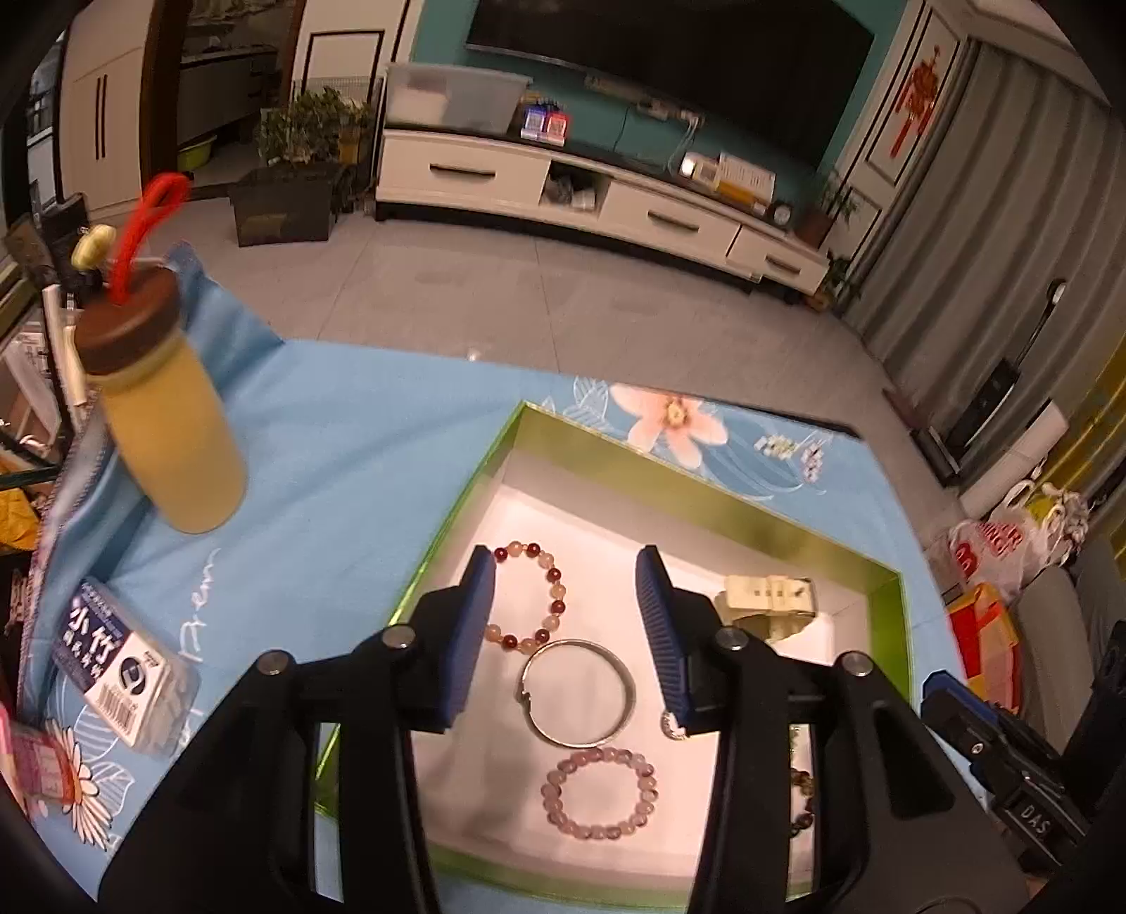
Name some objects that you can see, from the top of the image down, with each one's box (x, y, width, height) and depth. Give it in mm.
- clear plastic bin: [386, 63, 145, 72], 1048 mm
- potted plant: [229, 87, 143, 159], 1107 mm
- white TV cabinet: [376, 125, 452, 168], 1240 mm
- potted plant: [795, 169, 62, 80], 1647 mm
- potted plant: [806, 250, 53, 62], 2014 mm
- green white box: [391, 403, 520, 505], 248 mm
- red bead bracelet: [484, 541, 83, 115], 202 mm
- pink bead bracelet: [540, 747, 118, 93], 156 mm

